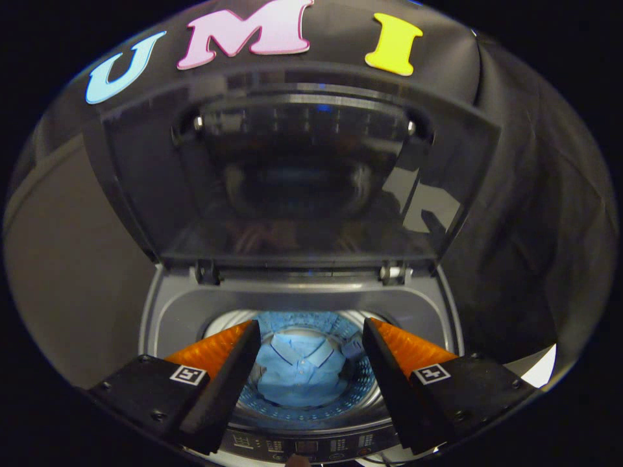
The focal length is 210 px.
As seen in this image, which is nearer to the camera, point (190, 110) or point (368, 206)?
point (190, 110)

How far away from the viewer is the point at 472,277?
0.62m

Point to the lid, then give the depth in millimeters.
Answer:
[296,175], 175 millimeters

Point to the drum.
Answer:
(309,415)

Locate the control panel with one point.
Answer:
(296, 446)

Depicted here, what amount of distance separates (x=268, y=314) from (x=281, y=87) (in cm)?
31.2

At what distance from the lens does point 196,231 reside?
0.21 m

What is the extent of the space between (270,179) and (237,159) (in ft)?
0.11

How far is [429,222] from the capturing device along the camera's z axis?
21.9cm

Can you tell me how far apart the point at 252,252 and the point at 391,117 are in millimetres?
211

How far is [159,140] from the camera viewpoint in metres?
0.13

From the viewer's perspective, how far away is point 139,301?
0.653 feet

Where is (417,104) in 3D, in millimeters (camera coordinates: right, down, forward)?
(87, -124, 128)

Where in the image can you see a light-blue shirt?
[299, 373]

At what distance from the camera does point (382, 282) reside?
264mm

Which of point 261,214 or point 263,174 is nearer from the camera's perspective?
point 263,174

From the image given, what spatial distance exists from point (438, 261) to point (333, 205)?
19.0cm

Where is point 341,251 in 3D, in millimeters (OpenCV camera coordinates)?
(35, 24, 243)

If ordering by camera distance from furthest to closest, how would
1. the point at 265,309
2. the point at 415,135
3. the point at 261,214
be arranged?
the point at 265,309 → the point at 261,214 → the point at 415,135

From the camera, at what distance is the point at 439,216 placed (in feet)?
0.70

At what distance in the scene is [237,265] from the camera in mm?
250
